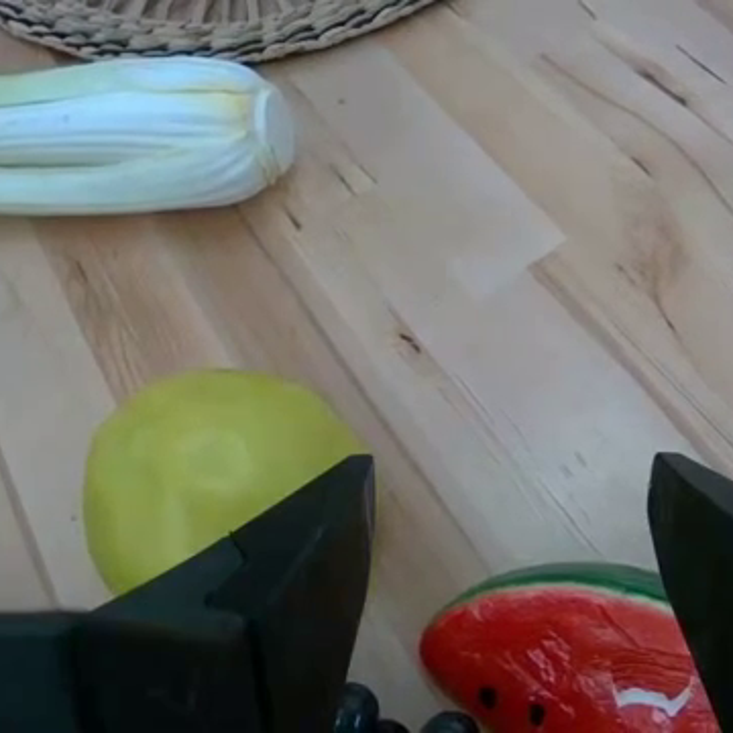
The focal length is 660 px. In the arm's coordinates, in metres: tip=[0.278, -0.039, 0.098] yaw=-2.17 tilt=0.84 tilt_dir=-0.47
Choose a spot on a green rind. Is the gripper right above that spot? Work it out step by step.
Green rind: at (565, 575)
Spot straight below the gripper: (538, 567)
Offset right in the picture ≈ 0.007 m
Offset up in the picture ≈ -0.003 m
Picture right, in the arm's axes = (cos(yaw), sin(yaw)) = (cos(-2.17), sin(-2.17)) = (-0.564, -0.826)
Picture up, in the arm's axes = (-sin(yaw), cos(yaw)) = (0.826, -0.564)
Move = offset right · picture right + offset up · picture up = 0.007 · (-0.564, -0.826) + (-0.003) · (0.826, -0.564) = (-0.006, -0.004) m
Target = tip + move = (0.278, -0.039) + (-0.006, -0.004) = (0.272, -0.043) m
Length of the move = √((-0.006)² + (-0.004)²) = 0.007 m
Lined up (within 0.02 m)? 0.007 < 0.02, so yes
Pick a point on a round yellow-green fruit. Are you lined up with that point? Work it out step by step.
Round yellow-green fruit: at (210, 459)
Spot straight below the gripper: (538, 567)
Offset right in the picture ≈ -0.074 m
Offset up in the picture ≈ 0.018 m
Picture right, in the arm's axes = (cos(yaw), sin(yaw)) = (cos(-2.17), sin(-2.17)) = (-0.564, -0.826)
Picture up, in the arm's axes = (-sin(yaw), cos(yaw)) = (0.826, -0.564)
Move = offset right · picture right + offset up · picture up = -0.074 · (-0.564, -0.826) + 0.018 · (0.826, -0.564) = (0.057, 0.051) m
Target = tip + move = (0.278, -0.039) + (0.057, 0.051) = (0.335, 0.012) m
Length of the move = √(0.057² + 0.051²) = 0.076 m
Lined up (within 0.02 m)? 0.076 ≥ 0.02, so no
